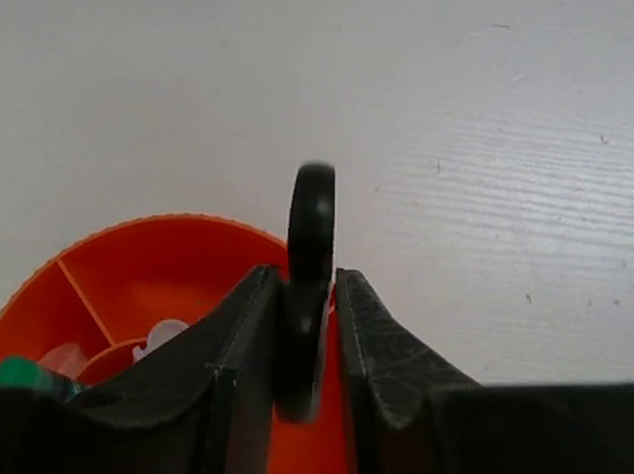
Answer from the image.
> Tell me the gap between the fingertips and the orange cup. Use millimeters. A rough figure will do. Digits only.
143
